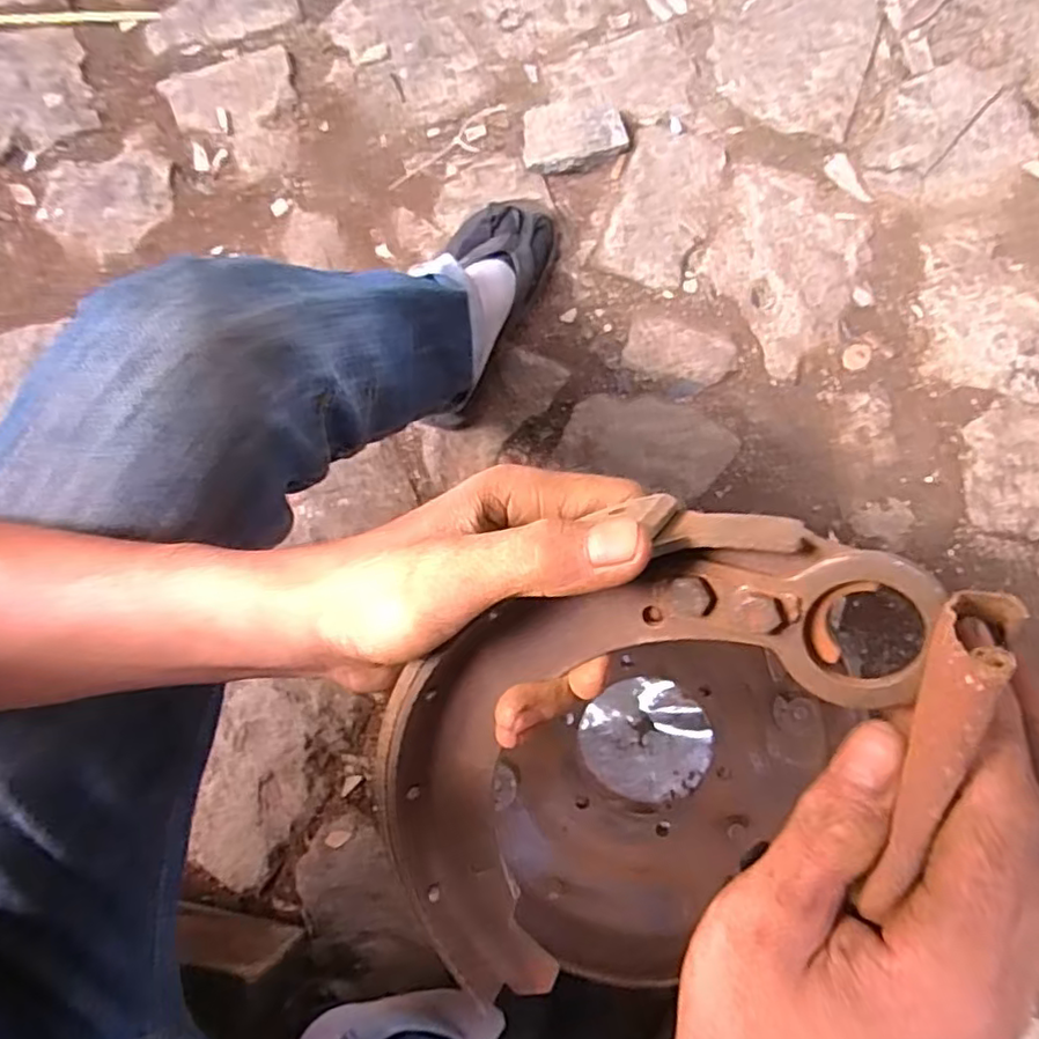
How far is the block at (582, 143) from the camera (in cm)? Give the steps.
Edges: (522, 150), (630, 136)
Real size ≈ 11.6 cm
Size in pixels = √((630 - 522)² + (150 - 136)²) = 109 px
Focal length ≈ 710 px
Distance = focal length × real size / size in pixels = 710 × 11.6 / 109 = 75.6 cm
